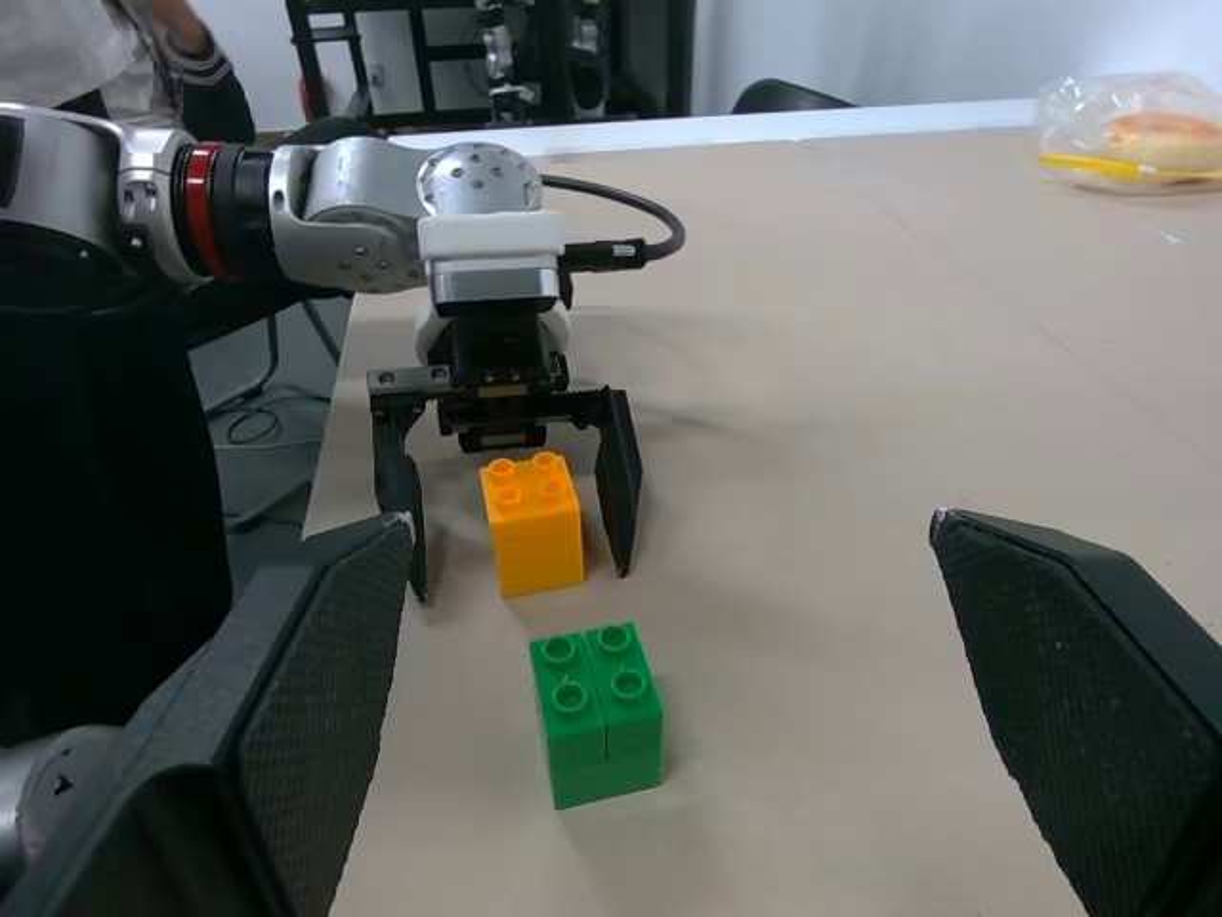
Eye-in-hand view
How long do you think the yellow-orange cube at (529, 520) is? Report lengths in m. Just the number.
0.048
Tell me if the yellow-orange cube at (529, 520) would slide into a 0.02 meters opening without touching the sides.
Nope.
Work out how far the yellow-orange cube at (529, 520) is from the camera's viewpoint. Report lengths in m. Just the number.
0.242
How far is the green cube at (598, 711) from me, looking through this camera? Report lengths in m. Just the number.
0.181
